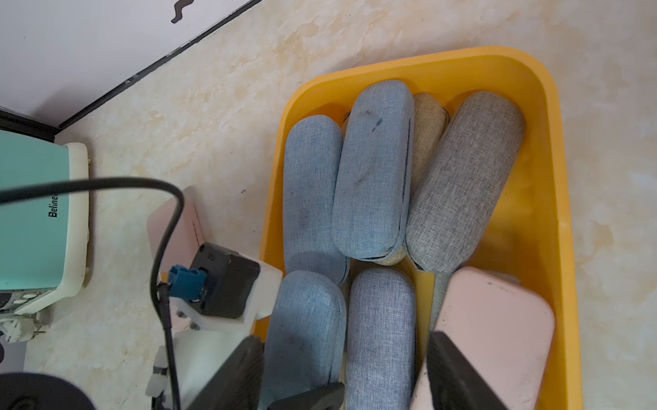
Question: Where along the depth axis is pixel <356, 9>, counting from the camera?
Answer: 39.8 cm

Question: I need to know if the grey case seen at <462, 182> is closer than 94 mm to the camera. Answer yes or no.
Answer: no

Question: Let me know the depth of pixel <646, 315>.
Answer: 21.7 cm

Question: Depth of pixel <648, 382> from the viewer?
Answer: 21.2 cm

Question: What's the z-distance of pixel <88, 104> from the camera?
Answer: 69.5 cm

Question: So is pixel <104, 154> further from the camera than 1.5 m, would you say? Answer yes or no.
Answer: no

